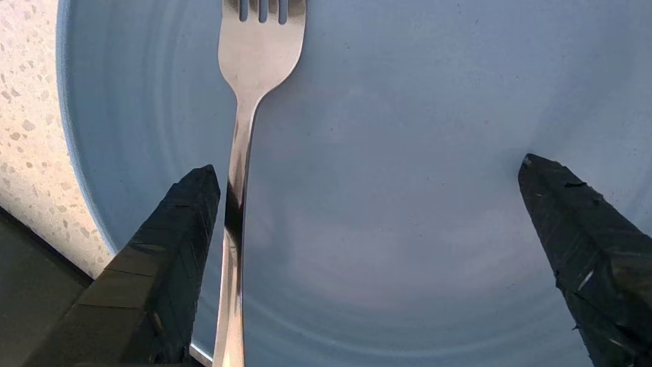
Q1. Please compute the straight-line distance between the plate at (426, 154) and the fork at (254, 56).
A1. ~6.2 centimetres

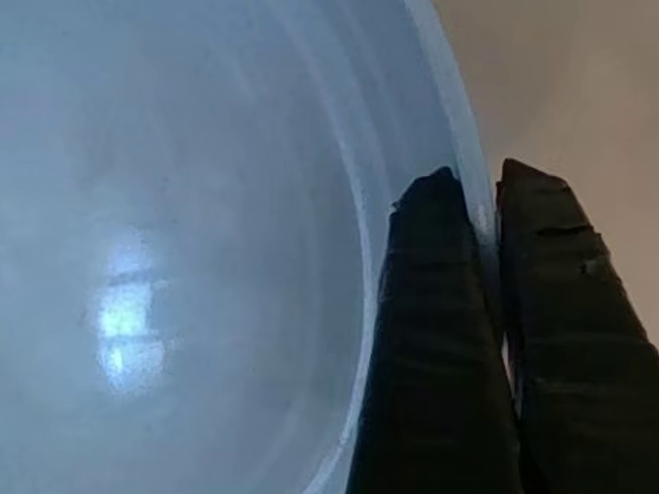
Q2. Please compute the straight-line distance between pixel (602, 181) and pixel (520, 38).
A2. ~6.3 centimetres

